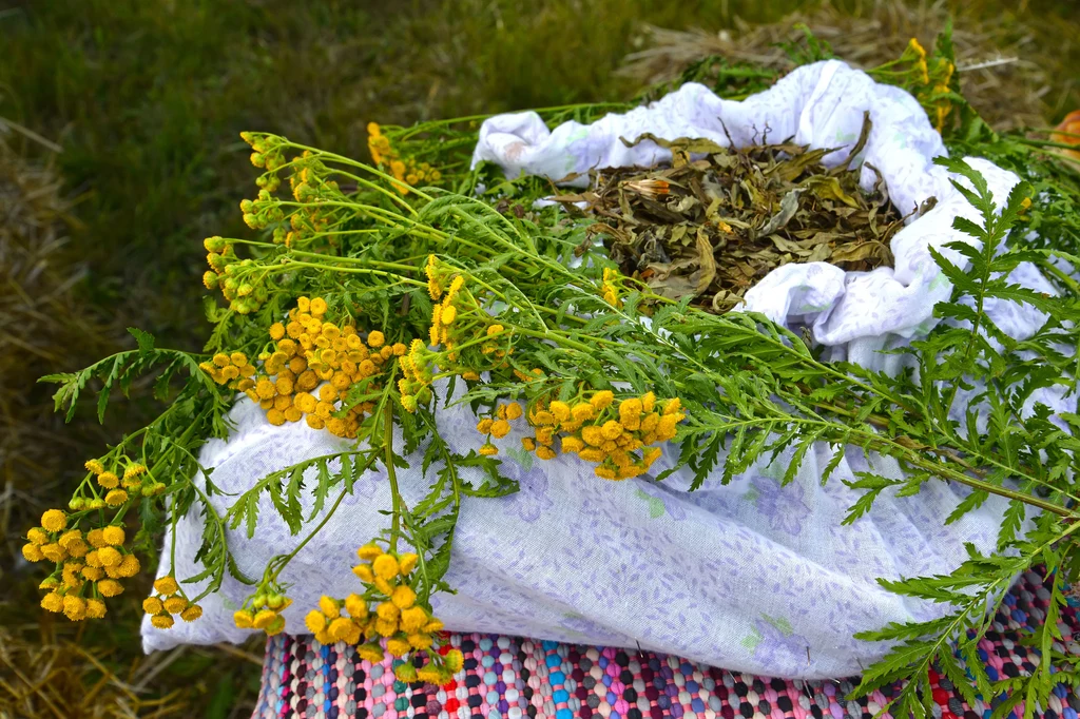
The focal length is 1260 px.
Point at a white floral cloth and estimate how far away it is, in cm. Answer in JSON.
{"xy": [641, 528], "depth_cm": 53.2}
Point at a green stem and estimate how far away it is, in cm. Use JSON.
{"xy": [392, 475], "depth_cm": 48.1}
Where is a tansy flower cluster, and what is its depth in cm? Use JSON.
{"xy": [309, 368], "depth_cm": 52.1}
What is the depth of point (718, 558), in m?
0.53
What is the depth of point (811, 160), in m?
0.61
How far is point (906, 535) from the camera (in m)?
0.54
